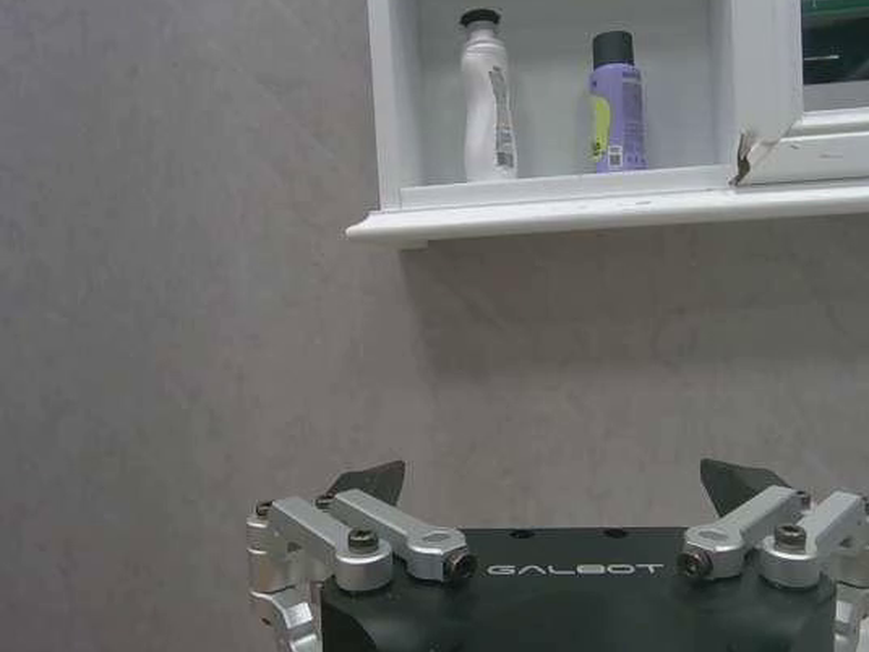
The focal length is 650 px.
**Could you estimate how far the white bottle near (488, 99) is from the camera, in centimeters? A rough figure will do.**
~40 cm.

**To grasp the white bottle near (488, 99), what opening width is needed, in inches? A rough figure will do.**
~1 in.

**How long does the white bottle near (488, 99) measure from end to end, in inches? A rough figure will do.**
~4 in.

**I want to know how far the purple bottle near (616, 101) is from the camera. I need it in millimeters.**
~401 mm.

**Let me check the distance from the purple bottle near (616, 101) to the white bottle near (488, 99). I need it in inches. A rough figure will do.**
~3 in.

